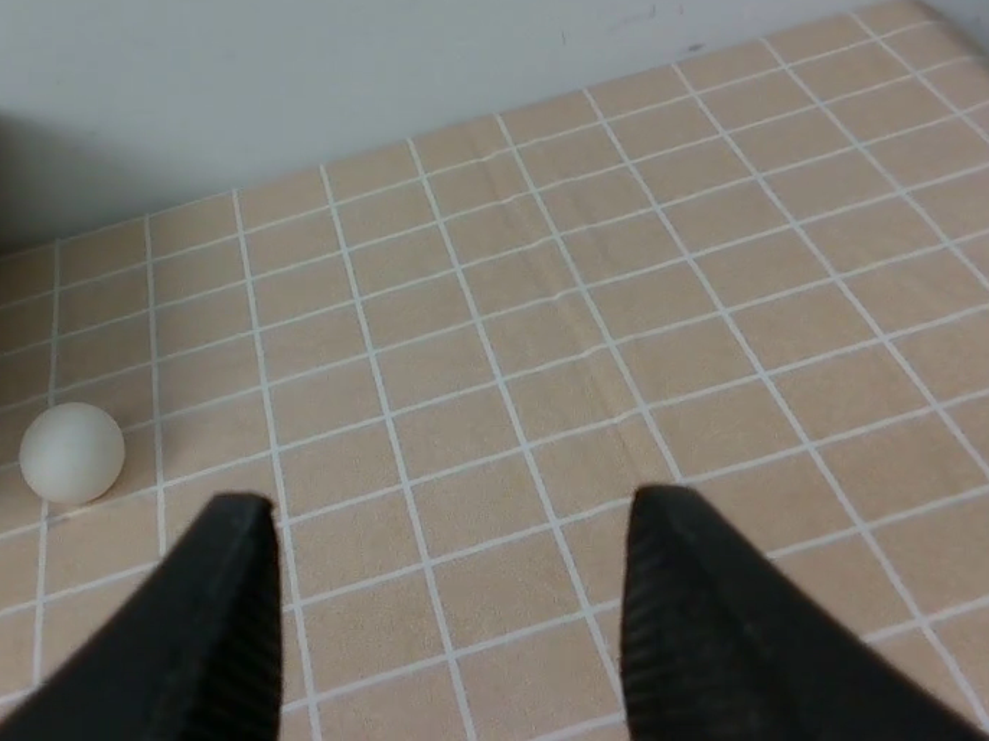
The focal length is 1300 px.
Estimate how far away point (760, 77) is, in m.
0.664
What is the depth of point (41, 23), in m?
0.633
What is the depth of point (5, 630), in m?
0.488
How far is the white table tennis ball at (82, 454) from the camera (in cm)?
50.0
